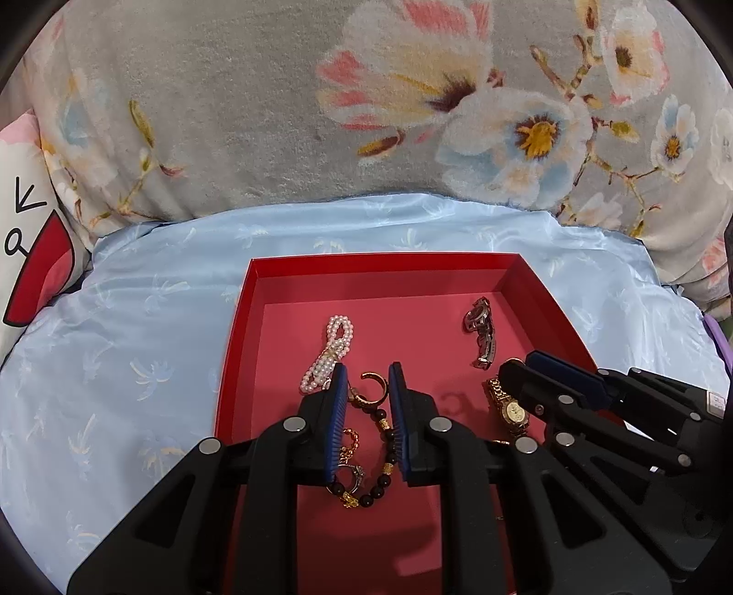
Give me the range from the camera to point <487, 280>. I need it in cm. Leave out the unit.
25.3

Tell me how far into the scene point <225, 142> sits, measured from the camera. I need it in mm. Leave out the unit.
252

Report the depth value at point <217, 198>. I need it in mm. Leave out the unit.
306

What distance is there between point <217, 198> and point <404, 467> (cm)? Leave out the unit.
35.6

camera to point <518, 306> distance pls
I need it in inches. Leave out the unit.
9.4

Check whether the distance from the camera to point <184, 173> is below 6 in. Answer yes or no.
No.

